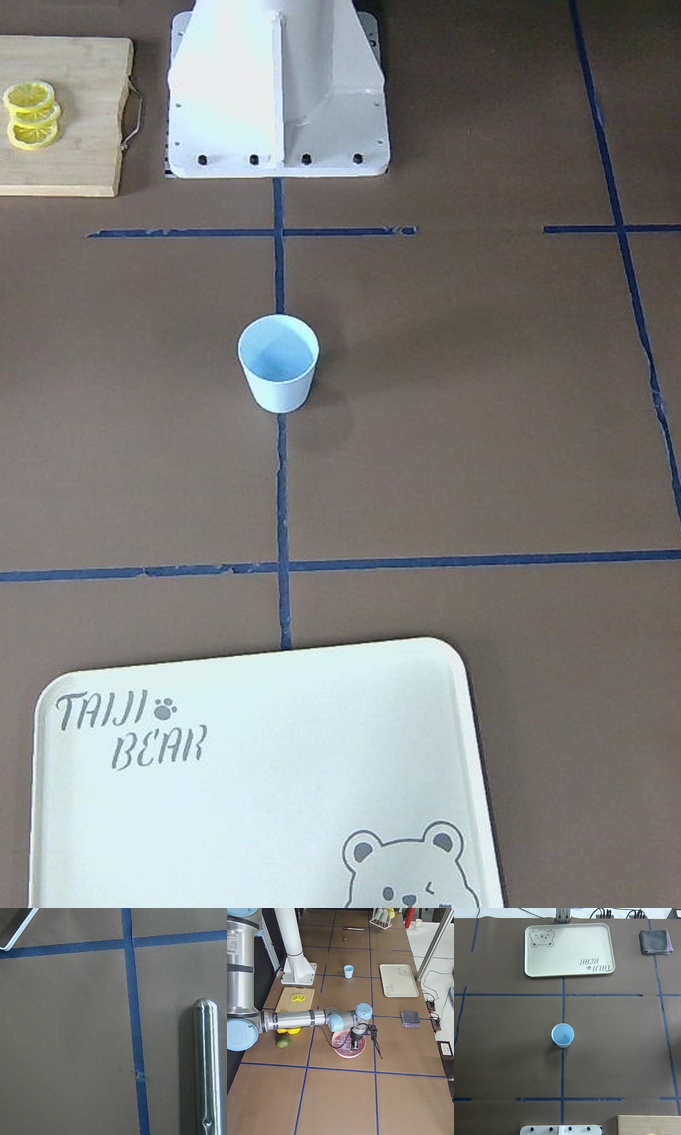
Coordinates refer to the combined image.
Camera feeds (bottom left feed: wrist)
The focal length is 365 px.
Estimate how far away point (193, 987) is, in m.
0.366
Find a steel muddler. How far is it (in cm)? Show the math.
Position in the image: (208, 1093)
Edge pixels: (196, 1093), (220, 1093)
Apparent size = 220 − 196 = 24 px
True size ≈ 2.2 cm
Distance from the camera = focal length × true size / apparent size = 365 × 2.2 / 24 = 33.5 cm
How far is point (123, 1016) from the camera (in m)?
0.366
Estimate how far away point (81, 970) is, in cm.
36.5
